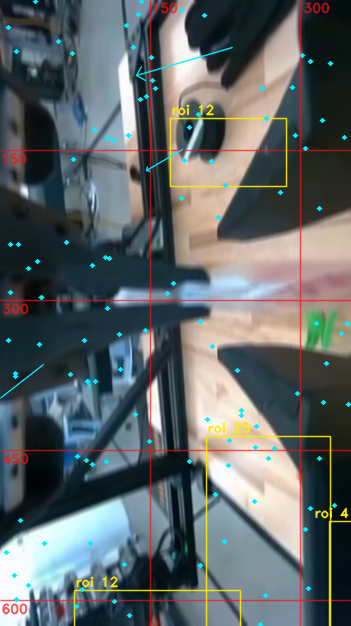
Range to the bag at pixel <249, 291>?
4.5 in
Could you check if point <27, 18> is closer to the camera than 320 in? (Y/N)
Y
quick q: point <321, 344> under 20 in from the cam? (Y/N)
Y
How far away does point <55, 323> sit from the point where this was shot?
4.6 in
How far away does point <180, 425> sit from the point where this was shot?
24.3 in
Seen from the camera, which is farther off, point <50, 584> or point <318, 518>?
Point <50, 584>
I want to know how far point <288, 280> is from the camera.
4.6 in
